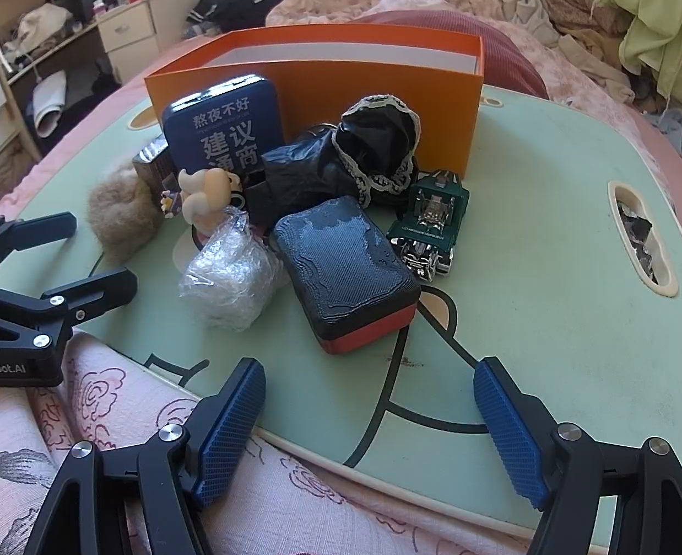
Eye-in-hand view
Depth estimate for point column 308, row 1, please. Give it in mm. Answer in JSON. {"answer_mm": 899}
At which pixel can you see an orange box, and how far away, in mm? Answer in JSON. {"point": [369, 81], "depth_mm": 165}
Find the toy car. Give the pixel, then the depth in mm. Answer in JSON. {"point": [430, 225], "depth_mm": 150}
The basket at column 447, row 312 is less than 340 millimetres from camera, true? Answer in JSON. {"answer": null}
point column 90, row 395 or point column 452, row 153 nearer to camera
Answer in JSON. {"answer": "point column 90, row 395"}
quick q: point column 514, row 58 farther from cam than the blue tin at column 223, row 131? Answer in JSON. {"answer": true}
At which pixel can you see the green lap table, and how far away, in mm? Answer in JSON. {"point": [562, 252], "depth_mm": 152}
